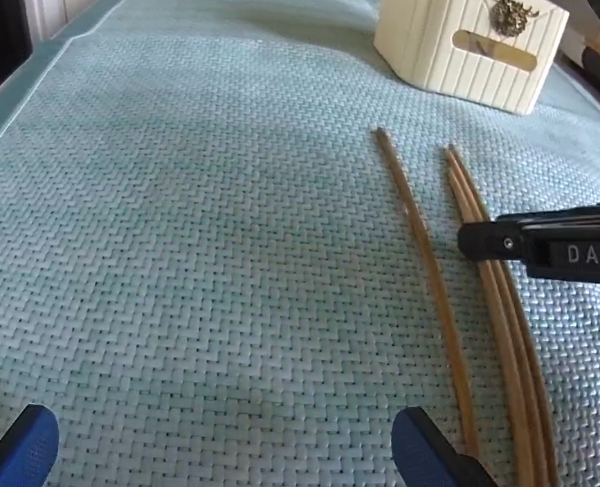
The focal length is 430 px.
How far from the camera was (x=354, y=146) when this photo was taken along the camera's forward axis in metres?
0.270

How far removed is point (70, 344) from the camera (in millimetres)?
141

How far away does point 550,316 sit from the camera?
19.6cm

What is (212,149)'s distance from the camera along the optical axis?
242 mm

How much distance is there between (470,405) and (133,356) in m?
0.131

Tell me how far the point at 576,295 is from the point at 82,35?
1.552ft

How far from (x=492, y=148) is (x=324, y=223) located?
17.9 cm

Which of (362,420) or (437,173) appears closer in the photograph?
(362,420)

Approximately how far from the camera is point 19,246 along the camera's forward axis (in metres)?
0.169

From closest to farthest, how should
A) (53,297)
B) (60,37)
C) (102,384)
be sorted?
(102,384)
(53,297)
(60,37)

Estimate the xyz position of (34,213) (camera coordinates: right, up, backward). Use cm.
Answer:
(-13.2, 1.8, -18.6)

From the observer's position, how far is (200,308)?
0.537 ft

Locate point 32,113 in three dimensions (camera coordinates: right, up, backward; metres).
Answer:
(-0.184, 0.100, -0.253)

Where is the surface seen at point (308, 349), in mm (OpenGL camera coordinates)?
(4, -40, -160)

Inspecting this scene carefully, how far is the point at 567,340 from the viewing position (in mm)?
186

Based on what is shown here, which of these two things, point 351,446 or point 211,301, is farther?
point 211,301

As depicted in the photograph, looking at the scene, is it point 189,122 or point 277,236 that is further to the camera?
point 189,122

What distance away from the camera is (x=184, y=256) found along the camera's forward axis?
181 millimetres

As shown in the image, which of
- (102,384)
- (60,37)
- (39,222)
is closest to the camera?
(102,384)

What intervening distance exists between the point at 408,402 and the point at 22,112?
11.97 inches

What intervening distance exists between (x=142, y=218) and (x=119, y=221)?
0.011 m

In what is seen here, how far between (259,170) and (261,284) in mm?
81

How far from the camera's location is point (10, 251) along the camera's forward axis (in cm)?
16.5
